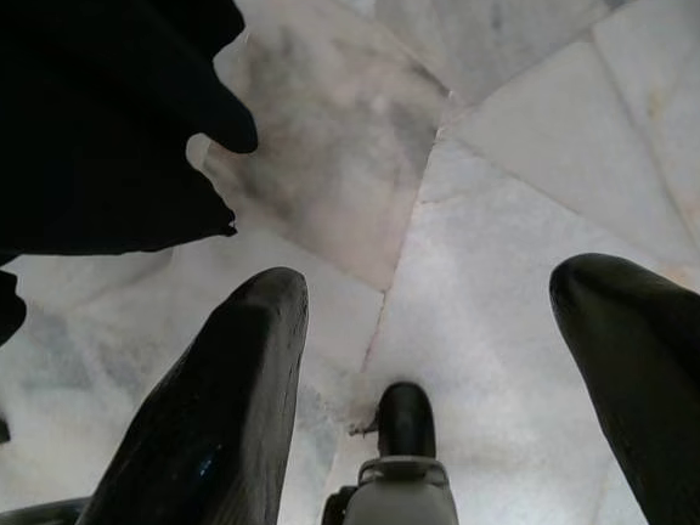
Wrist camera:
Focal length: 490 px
1. Next, the distance between the marble floor at pixel (x=537, y=124) and the spot at pixel (x=380, y=284). I need it in millimeters.
around 294 millimeters
2. How long would a straight line from the spot at pixel (x=288, y=385) to the spot at pixel (x=118, y=317) be in millimeters?
around 689 millimeters
3. Guess how far the spot at pixel (x=380, y=284) is from the lens. I need it in millimeters.
around 643 millimeters
4. How far from the camera would you say the spot at pixel (x=492, y=287) is in millimeters?
around 626 millimeters
5. Which of the spot at pixel (x=118, y=317) and the spot at pixel (x=288, y=385) is the camera farther from?
the spot at pixel (x=118, y=317)
6. distance camera the marble floor at pixel (x=537, y=124)
I need it in millimeters.
around 638 millimeters
